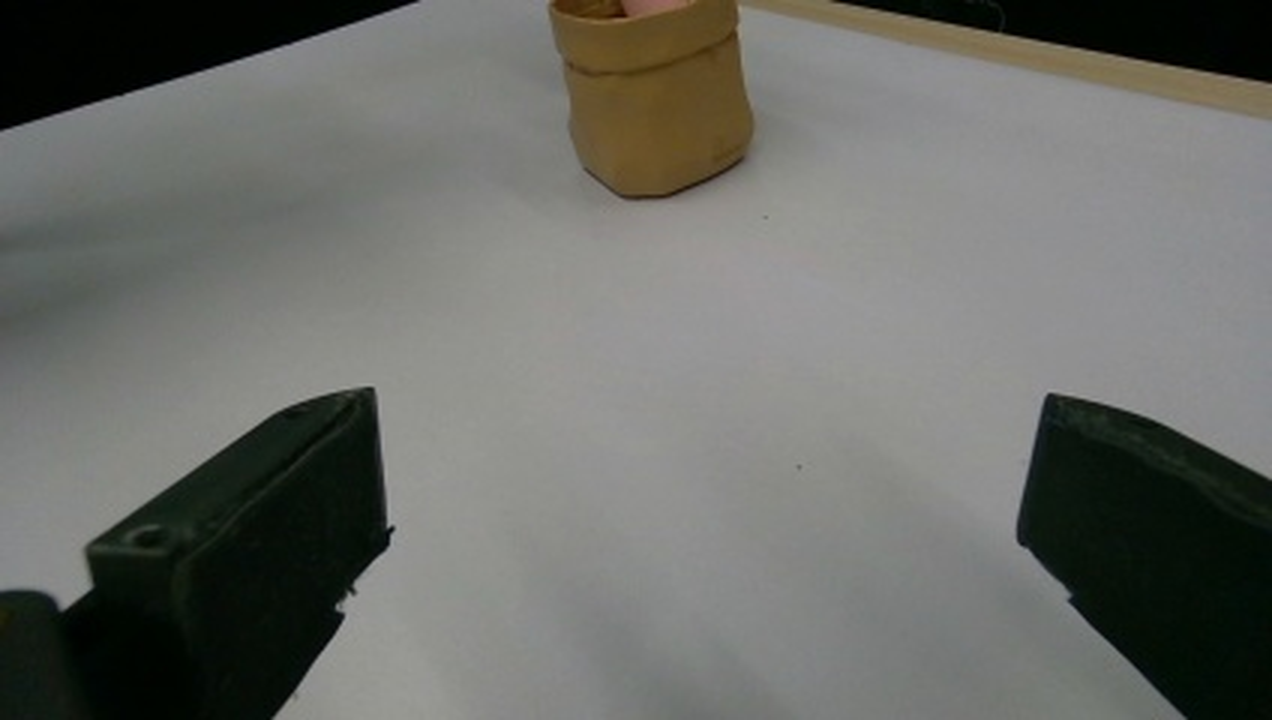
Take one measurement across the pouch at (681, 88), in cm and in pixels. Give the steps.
True size ~ 7.4 cm
Edge pixels: (570, 104), (742, 80)
Size in pixels = sqrt((742 - 570)**2 + (104 - 80)**2) = 174 px
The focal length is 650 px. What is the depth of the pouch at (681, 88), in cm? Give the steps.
Distance = focal length * true size / size in pixels = 650 * 7.4 / 174 = 27.6 cm
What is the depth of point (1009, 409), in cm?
19.1
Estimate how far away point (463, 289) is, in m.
0.26
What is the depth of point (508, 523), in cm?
18.3
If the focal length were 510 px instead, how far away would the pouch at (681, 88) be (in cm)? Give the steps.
Distance = focal length * true size / size in pixels = 510 * 7.4 / 174 = 21.7 cm
